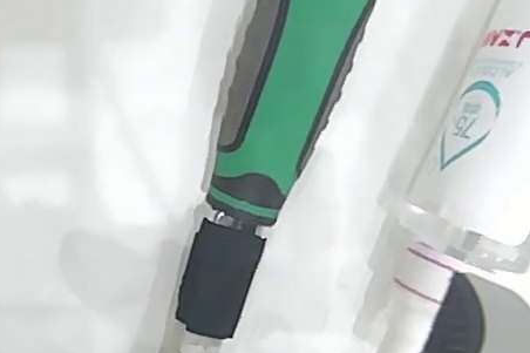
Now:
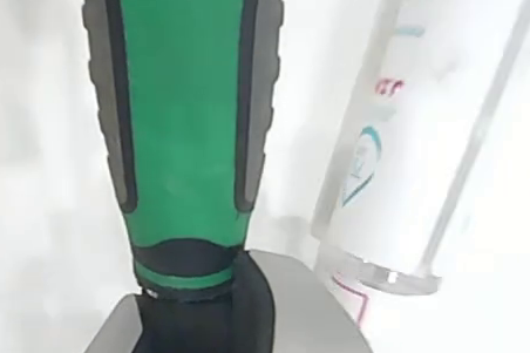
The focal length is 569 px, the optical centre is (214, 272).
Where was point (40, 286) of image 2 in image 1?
[61, 238]
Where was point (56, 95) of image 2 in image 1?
[113, 5]
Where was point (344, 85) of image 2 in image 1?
[439, 38]
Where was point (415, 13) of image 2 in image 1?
out of view
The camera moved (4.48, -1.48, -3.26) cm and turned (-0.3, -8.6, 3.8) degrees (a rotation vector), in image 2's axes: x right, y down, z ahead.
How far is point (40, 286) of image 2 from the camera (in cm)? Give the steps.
Match in image 1: (61, 238)
Lens distortion: small
With the camera's turn undone = (61, 238) rotated by (0.3, 8.6, -3.8) degrees = (148, 243)
Parallax in x = 148 - 40 = 108 px
Pixels from centre = 148 - 214 = -66 px
Depth = (focal length × move right - pixels from centre × move ahead) / parallax = (569 × 4.48 - (-66) × (-3.26)) / 108 = (2549.12 - 215.16) / 108 = 2333.96 / 108 = 21.6 cm
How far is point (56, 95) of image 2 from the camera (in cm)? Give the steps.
Match in image 1: (113, 5)
Lens distortion: too large to triangulate
Estimated depth ≈ 19.4 cm
